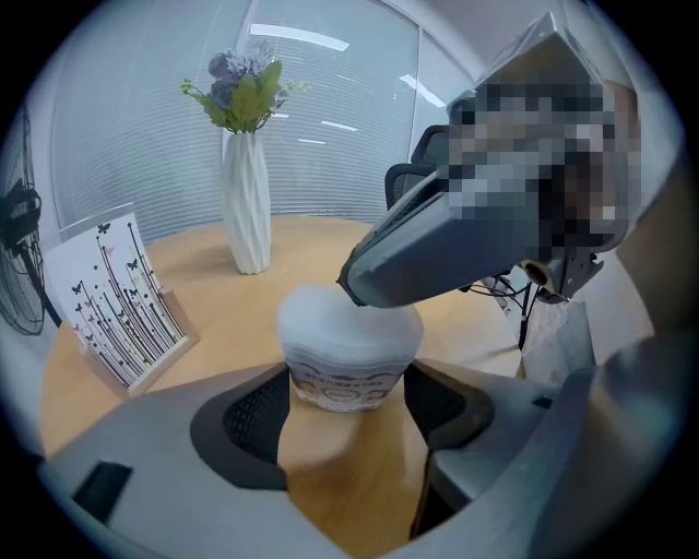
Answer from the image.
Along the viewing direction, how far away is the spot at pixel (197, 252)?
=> Approximately 31.0 cm.
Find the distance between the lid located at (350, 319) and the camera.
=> Approximately 7.4 cm.
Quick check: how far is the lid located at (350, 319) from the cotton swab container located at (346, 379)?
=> Approximately 2.9 cm.
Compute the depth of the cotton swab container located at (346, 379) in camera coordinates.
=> Approximately 7.1 cm.
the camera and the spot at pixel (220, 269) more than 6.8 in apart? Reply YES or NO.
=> YES.
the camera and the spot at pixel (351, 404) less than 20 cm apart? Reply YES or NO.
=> YES.
